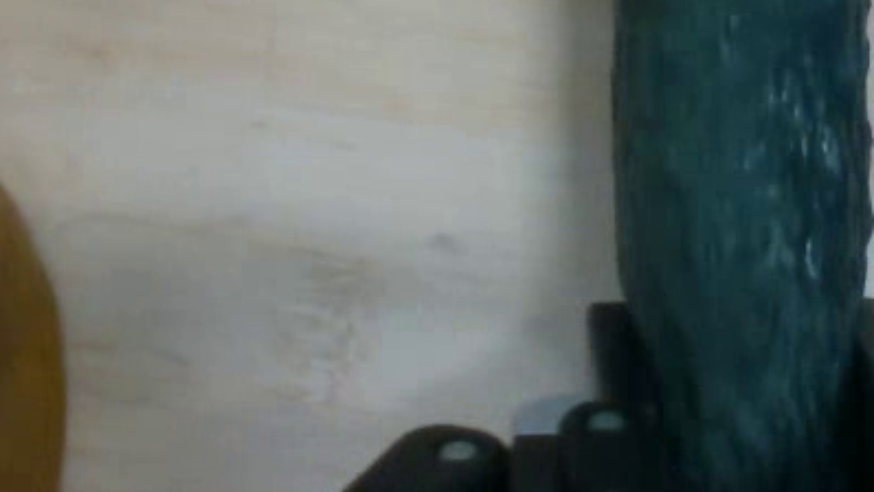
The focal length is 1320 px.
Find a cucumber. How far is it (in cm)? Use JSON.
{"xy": [745, 220], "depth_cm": 17.1}
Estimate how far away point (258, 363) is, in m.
0.228
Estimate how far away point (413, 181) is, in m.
0.234
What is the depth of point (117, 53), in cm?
24.0
